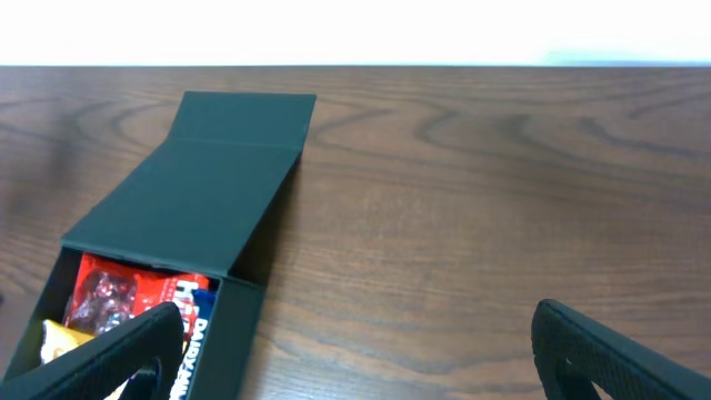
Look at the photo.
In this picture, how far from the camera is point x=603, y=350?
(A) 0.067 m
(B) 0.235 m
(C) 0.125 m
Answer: A
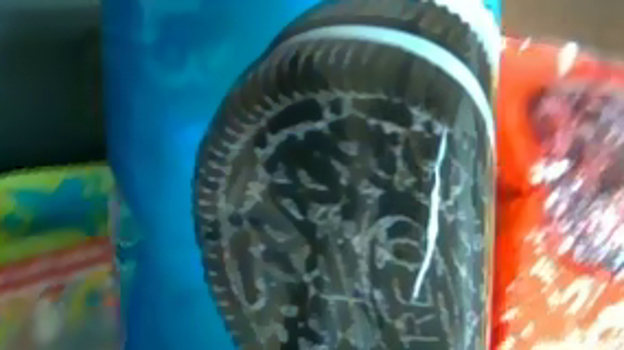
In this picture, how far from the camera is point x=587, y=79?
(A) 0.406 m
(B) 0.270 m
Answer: B
